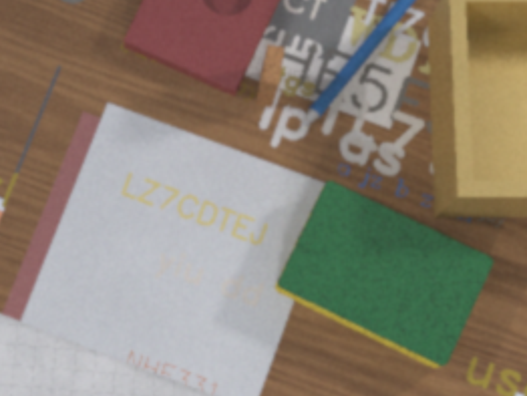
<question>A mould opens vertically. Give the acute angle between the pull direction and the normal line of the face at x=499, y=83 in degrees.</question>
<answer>0°</answer>
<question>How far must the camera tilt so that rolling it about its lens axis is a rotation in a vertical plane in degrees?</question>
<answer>79°</answer>
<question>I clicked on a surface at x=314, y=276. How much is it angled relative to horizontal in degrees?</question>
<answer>0°</answer>
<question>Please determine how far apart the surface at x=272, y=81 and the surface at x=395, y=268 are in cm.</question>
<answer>12.0 centimetres</answer>
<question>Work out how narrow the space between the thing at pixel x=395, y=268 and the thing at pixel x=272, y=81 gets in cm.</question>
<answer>5.4 centimetres</answer>
